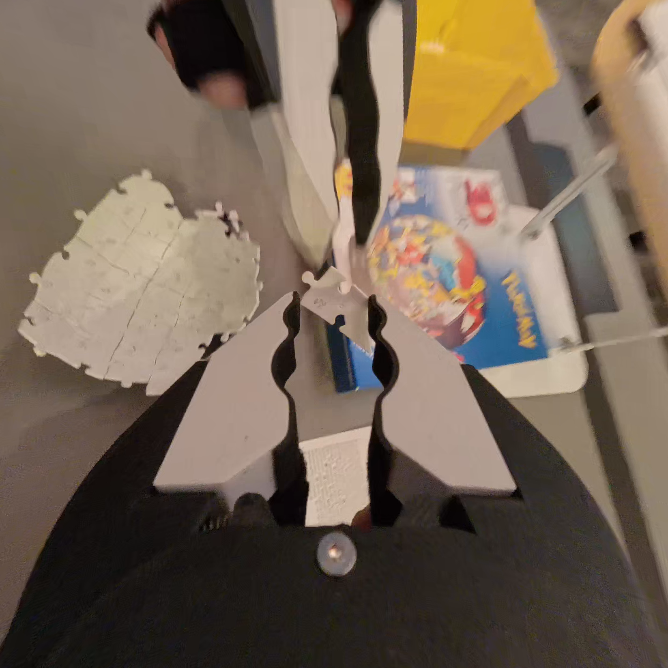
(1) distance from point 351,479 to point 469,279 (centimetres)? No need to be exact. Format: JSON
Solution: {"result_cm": 20}
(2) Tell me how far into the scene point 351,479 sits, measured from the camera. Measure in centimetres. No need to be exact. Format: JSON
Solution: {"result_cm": 27}
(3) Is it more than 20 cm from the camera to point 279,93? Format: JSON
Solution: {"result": false}
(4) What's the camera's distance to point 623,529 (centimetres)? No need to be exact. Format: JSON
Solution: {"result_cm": 35}
